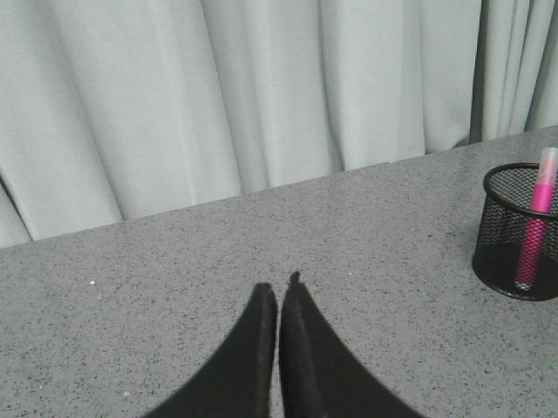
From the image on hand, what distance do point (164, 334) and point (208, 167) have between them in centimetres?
22.5

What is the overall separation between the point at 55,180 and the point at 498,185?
1.541 feet

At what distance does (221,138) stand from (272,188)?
0.351 feet

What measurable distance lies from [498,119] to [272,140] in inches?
14.28

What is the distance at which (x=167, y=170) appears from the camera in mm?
549

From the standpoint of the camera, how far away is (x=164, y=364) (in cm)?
36.1

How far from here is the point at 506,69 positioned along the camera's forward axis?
0.626 metres

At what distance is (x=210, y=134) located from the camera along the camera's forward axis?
1.718 feet

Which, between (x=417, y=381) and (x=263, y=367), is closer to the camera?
(x=263, y=367)

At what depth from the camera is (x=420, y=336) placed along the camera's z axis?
0.366 metres

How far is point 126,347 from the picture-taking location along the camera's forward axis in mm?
379

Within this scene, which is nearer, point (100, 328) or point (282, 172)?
point (100, 328)

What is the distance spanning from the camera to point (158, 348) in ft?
1.230

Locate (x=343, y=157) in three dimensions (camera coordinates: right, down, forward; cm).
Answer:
(9.2, -5.0, 61.9)

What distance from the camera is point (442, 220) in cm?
50.3

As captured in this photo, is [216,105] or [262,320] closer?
[262,320]

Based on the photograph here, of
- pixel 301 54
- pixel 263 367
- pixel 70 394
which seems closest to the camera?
pixel 263 367

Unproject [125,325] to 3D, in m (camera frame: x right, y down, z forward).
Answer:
(-0.142, 0.124, 0.401)

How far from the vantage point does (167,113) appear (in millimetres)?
512

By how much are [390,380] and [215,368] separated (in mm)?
301

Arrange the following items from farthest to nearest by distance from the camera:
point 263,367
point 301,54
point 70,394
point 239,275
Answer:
point 301,54, point 239,275, point 70,394, point 263,367

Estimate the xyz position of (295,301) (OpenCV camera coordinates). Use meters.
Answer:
(0.004, 0.025, 0.099)

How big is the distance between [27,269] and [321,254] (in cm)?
32.5
